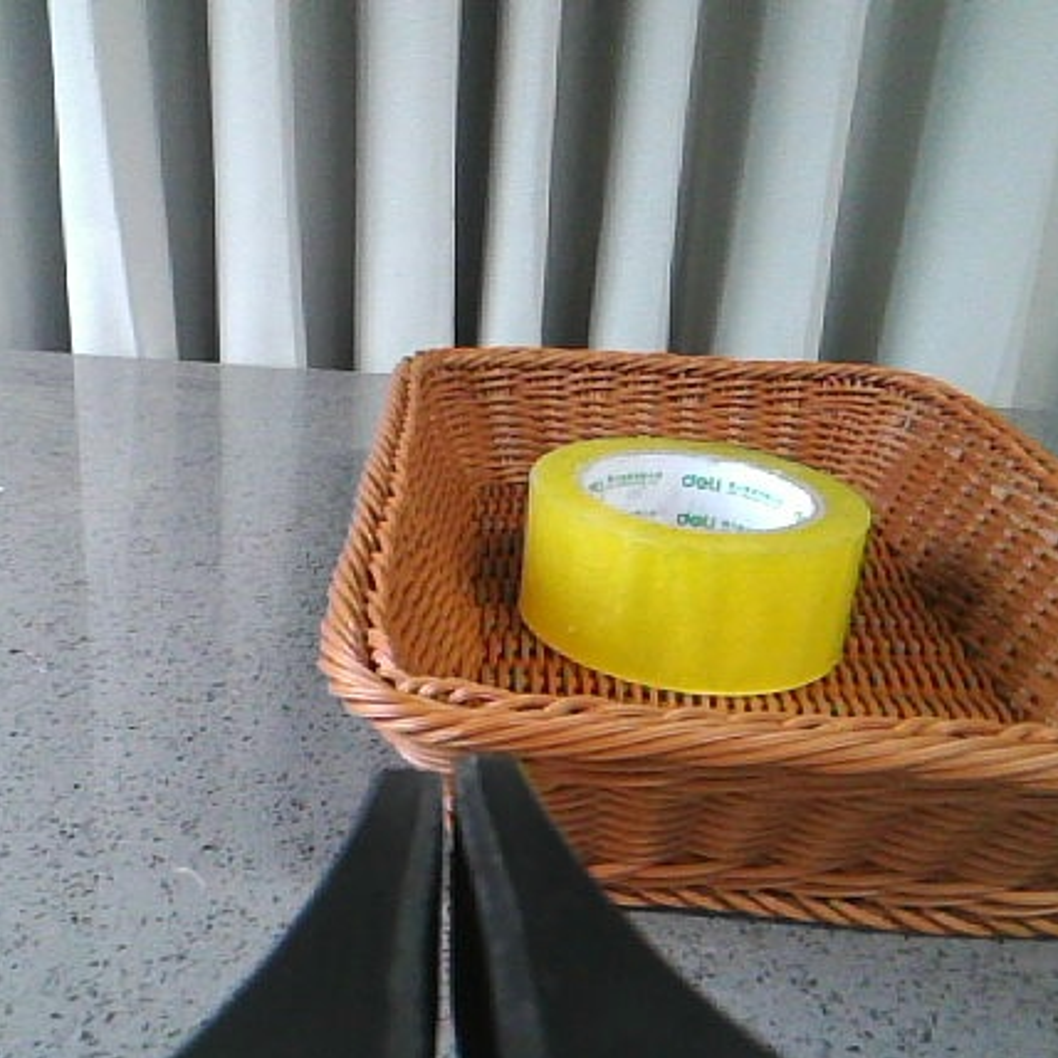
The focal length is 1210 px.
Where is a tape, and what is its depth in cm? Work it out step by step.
Location: (693, 564)
Edge pixels: (525, 539), (854, 594)
Size in the image = sqrt((854 - 525)**2 + (594 - 539)**2) = 334 px
True size ~ 10.5 cm
Depth = focal length * true size / size in the image = 1210 * 10.5 / 334 = 38.0 cm
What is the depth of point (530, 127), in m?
0.716
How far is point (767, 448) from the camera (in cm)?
54.9
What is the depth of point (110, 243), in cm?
73.8
